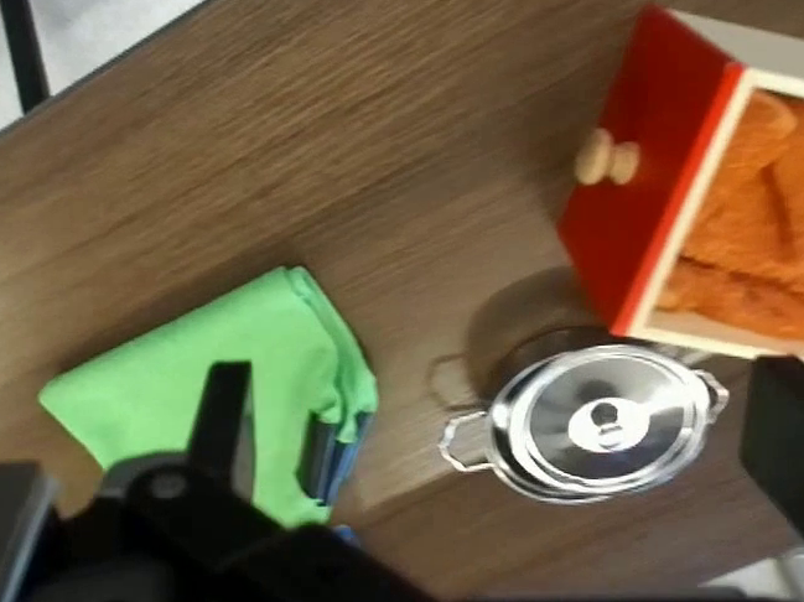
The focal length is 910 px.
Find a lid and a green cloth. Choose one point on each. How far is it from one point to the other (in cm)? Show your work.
Lid: pixel (606, 421), depth ~ 46.9 cm
Green cloth: pixel (122, 399), depth ~ 46.9 cm
Difference in the image plane ~ 25.0 cm
Depth difference = 46.9 - 46.9 = 0.0 cm
Distance = sqrt(difference in the image plane**2 + depth difference**2) = sqrt(25.0**2 + 0.0**2) = 25.0 cm
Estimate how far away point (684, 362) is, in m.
0.483
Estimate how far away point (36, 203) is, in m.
0.425
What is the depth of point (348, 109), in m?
0.406
